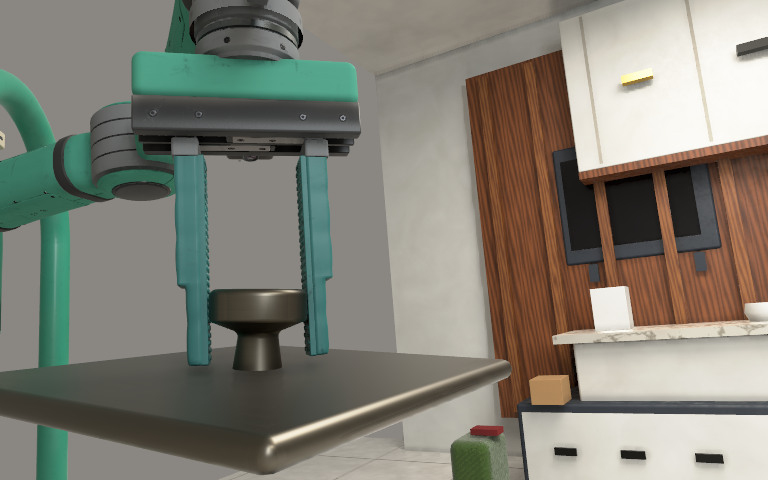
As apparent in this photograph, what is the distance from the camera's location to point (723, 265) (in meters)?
3.377

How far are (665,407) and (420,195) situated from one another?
248.3cm

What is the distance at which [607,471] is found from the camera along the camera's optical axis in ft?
9.635

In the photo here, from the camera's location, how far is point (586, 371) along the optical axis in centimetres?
313.1

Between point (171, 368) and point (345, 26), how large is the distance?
4176mm

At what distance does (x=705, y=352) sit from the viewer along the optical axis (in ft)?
9.338

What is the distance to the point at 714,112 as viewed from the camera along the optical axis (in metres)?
3.278

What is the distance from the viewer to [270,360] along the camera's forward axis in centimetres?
30.4

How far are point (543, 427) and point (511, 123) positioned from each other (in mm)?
2231

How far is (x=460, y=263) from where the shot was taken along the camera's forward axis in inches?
172.72

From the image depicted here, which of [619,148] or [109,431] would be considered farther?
[619,148]

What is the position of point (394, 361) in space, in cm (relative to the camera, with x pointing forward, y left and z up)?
(34.0, -0.7, -7.6)

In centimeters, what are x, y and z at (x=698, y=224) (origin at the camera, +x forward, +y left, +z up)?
(344.4, -200.1, 9.9)

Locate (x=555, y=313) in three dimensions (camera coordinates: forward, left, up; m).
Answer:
(3.801, -1.205, -0.516)

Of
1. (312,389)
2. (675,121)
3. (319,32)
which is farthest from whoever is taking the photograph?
(319,32)

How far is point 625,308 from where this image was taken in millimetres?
3260

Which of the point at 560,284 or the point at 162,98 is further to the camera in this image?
the point at 560,284

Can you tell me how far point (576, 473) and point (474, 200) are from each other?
7.035ft

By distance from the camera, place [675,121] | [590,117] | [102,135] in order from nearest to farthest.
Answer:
[102,135] → [675,121] → [590,117]

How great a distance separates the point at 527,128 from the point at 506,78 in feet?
1.480

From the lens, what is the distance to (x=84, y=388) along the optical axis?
24.3cm

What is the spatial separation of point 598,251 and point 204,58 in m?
3.777
